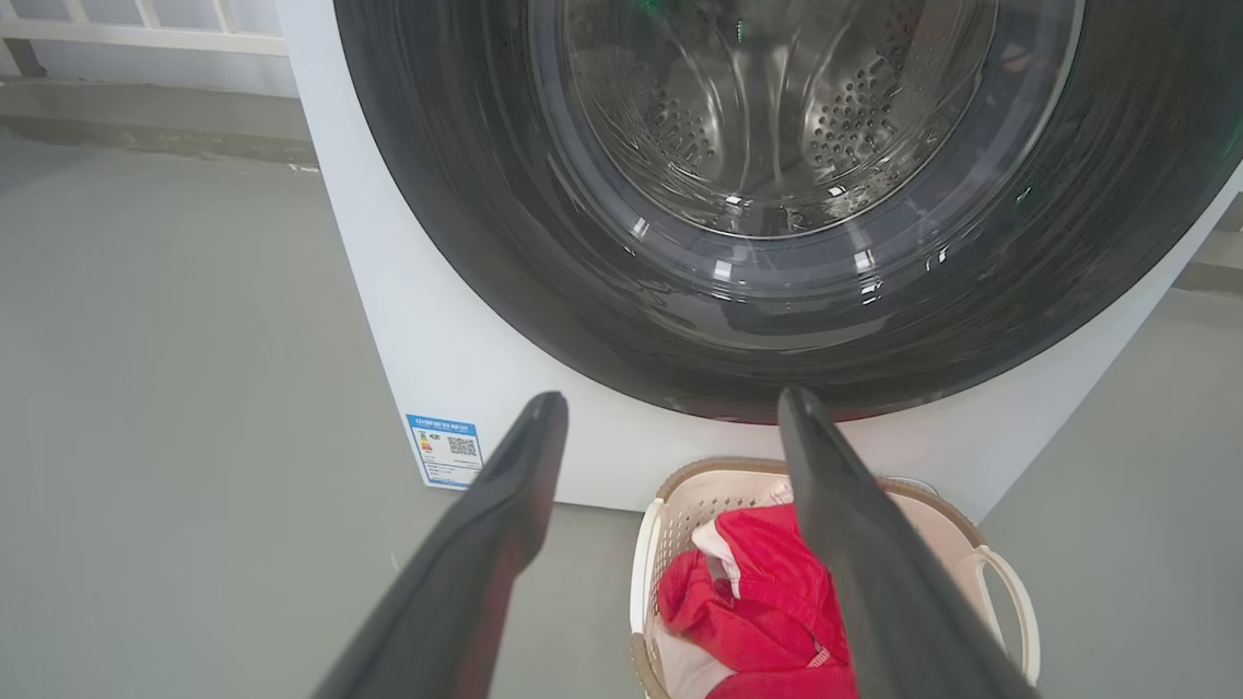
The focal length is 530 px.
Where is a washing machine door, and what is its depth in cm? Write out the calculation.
Location: (442, 156)
Edges: (395, 179), (1224, 179)
Size in pixels = 1224 − 395 = 829 px
True size ≈ 49.3 cm
Distance = focal length × true size ÷ size in pixels = 530 × 49.3 ÷ 829 = 31.5 cm
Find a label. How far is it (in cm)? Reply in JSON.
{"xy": [445, 447], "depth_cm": 57.0}
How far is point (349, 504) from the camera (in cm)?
62.0
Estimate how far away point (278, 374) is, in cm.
76.1
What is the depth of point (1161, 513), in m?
0.728
